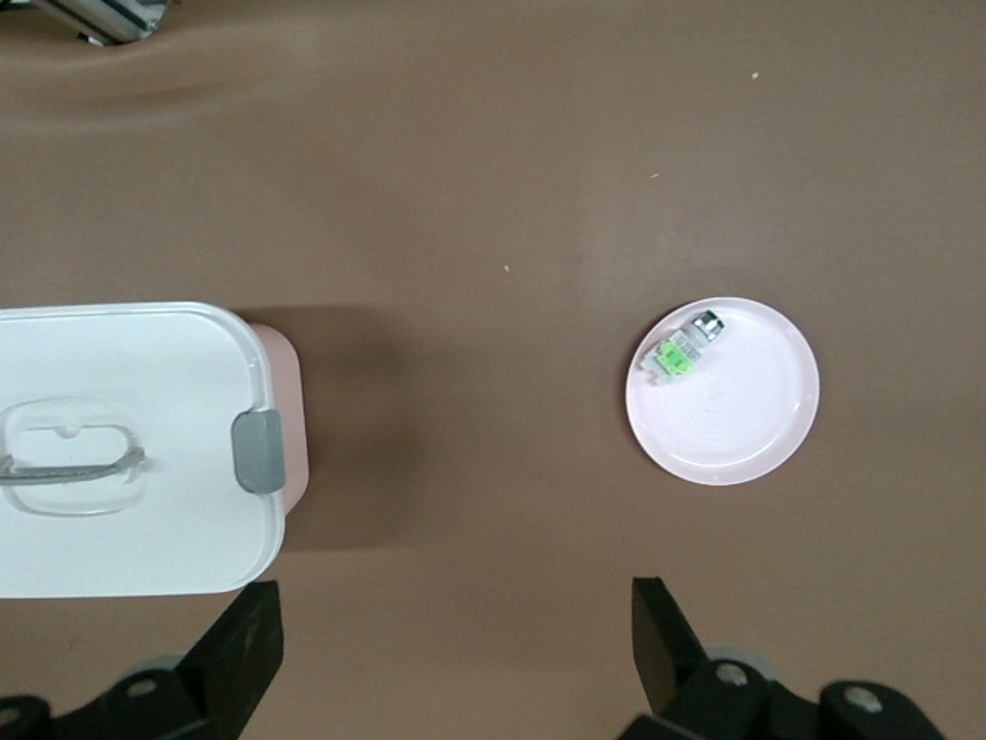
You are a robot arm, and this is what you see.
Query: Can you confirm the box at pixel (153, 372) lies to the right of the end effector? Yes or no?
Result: no
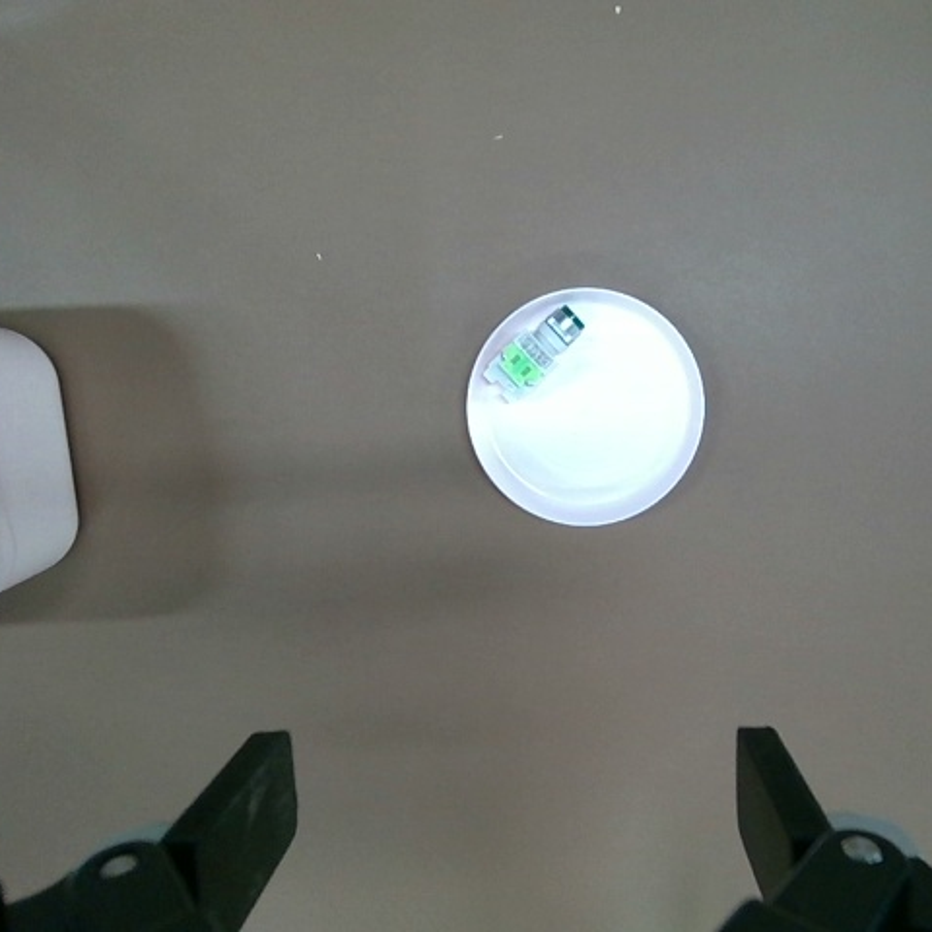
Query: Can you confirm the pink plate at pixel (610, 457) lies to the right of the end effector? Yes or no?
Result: yes
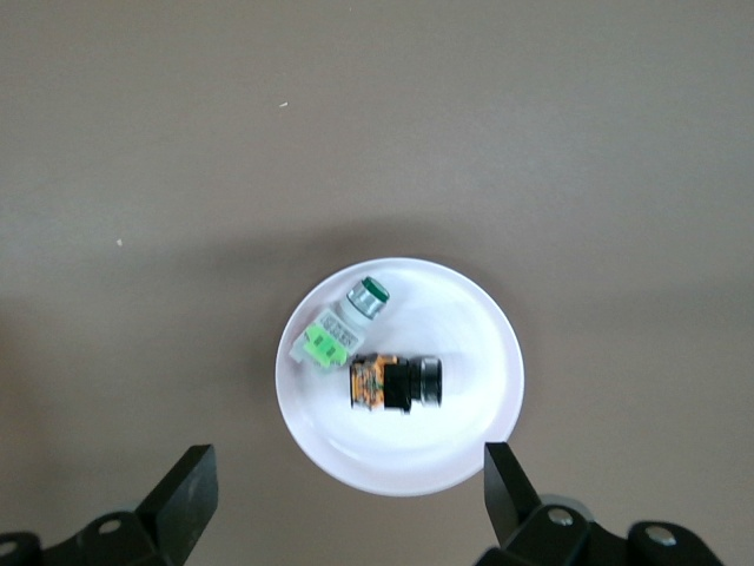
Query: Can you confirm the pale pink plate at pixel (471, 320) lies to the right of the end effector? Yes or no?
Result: yes
